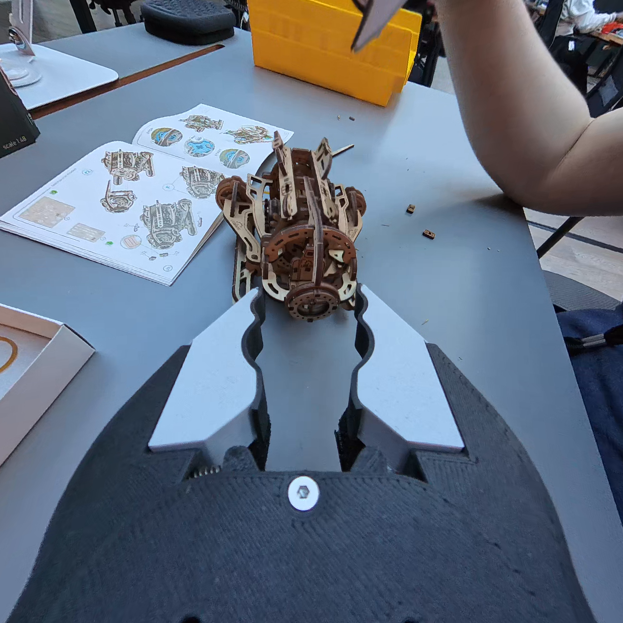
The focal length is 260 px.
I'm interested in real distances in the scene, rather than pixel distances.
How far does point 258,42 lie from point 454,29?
37.9 centimetres

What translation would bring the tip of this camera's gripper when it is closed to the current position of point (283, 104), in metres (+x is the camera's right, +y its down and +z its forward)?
(-0.045, -0.318, 0.267)

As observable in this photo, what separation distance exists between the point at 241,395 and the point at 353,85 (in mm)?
597

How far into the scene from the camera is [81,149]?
0.272 m

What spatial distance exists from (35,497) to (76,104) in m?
0.422

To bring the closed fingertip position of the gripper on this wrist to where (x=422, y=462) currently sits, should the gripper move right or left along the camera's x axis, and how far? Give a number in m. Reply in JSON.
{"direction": "right", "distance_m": 0.026}

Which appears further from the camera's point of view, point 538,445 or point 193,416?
point 538,445

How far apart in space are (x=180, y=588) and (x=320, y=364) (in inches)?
5.71

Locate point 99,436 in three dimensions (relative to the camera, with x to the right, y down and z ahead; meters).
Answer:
(-0.052, 0.031, 0.064)

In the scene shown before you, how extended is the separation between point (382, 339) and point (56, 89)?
0.501m

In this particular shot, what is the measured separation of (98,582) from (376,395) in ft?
0.210

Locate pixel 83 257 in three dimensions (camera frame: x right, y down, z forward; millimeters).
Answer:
(-174, -41, 199)

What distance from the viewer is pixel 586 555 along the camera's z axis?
0.471 ft

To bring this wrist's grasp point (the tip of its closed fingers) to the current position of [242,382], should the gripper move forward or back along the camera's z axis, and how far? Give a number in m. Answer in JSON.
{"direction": "back", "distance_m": 0.074}

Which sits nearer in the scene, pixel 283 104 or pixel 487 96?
pixel 487 96

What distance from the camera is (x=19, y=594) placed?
105 mm

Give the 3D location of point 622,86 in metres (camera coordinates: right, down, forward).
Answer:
(1.938, -1.399, 1.627)

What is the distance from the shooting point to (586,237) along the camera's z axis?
1792 mm

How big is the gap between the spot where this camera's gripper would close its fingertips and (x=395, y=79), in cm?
50.4

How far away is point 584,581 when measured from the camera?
0.137 m

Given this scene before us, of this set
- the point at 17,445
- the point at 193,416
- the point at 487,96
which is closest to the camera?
the point at 193,416

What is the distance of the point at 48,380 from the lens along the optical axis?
13.5cm

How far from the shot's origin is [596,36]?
99.97 inches

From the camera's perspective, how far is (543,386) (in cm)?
20.1

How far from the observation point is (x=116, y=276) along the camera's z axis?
195 millimetres

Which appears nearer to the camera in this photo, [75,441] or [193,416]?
[193,416]

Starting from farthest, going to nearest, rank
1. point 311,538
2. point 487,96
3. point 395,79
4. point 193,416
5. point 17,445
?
point 395,79
point 487,96
point 17,445
point 193,416
point 311,538
